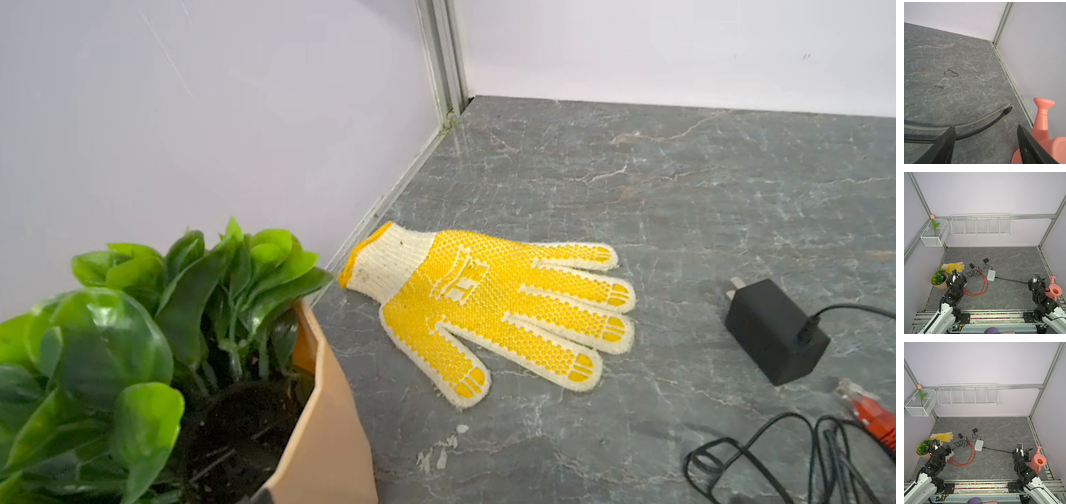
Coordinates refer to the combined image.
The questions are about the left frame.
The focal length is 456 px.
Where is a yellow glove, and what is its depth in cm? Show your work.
Pixel: (497, 313)
Opposite edges: (380, 310), (633, 336)
Size in pixels = sqrt((633 - 380)^2 + (336 - 310)^2) = 254 px
True size: about 18.9 cm
Distance from the camera = focal length * true size / size in pixels = 456 * 18.9 / 254 = 33.9 cm
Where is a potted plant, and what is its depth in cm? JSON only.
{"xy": [166, 417], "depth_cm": 14.0}
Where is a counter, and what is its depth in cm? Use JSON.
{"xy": [742, 186], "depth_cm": 40.4}
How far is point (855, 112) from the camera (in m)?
0.457
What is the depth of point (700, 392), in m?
0.283
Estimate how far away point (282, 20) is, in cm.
37.1
